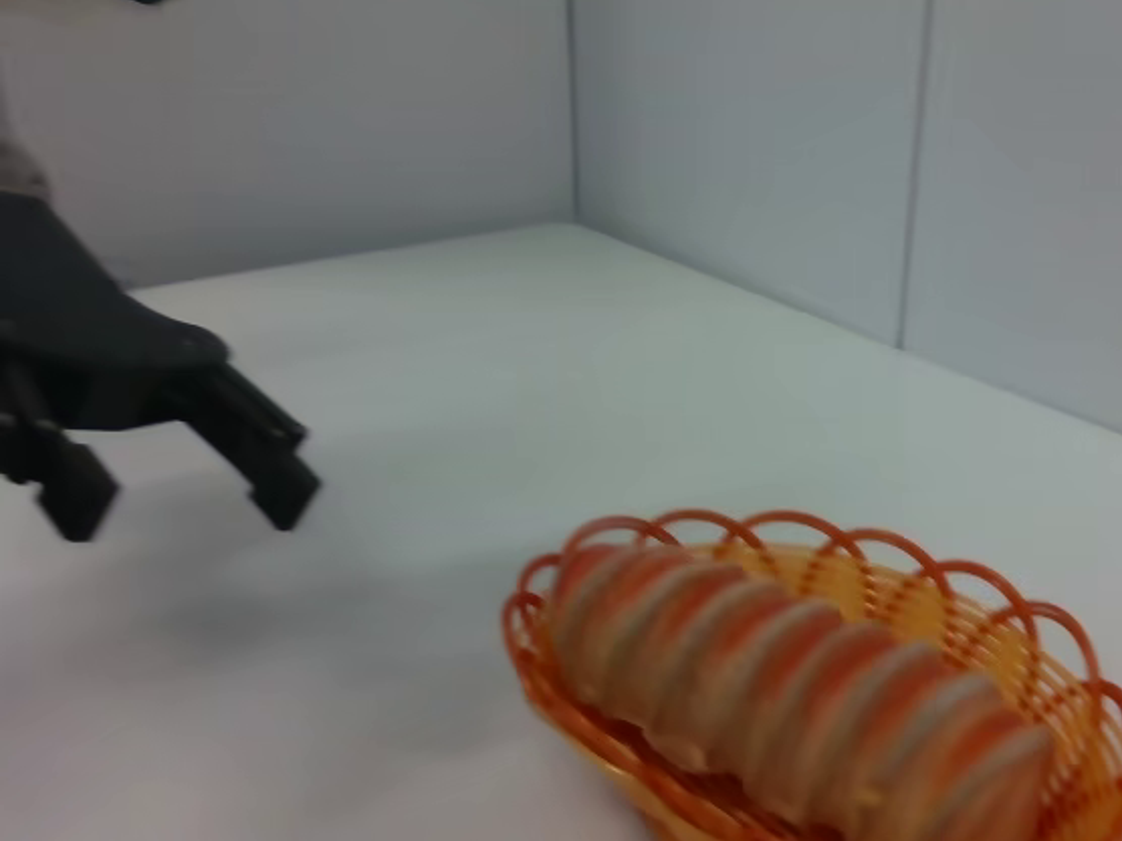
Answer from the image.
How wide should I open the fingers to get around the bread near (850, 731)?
2.1 inches

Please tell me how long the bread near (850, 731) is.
5.6 inches

